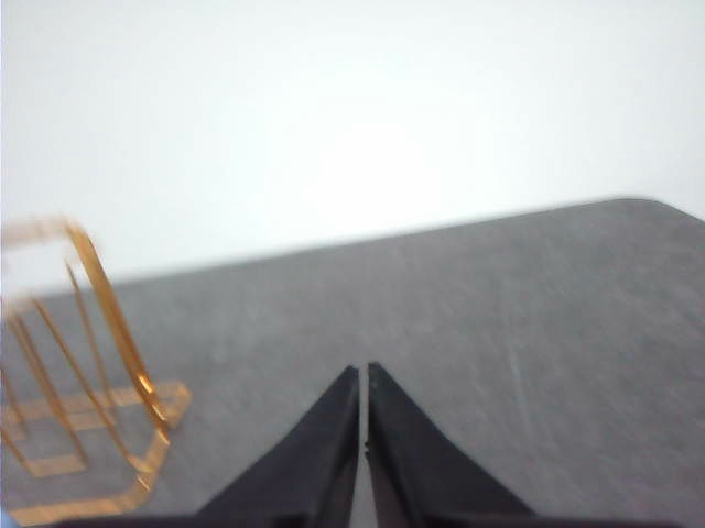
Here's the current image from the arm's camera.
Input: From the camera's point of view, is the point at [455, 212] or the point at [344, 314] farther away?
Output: The point at [455, 212]
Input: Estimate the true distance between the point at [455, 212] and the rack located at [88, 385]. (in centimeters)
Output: About 50.8 cm
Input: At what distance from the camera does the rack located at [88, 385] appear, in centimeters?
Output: About 47.7 cm
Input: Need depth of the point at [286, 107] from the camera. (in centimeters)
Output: About 66.6 cm
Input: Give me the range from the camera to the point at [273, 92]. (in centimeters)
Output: About 65.8 cm
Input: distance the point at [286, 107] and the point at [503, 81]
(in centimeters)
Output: About 28.9 cm
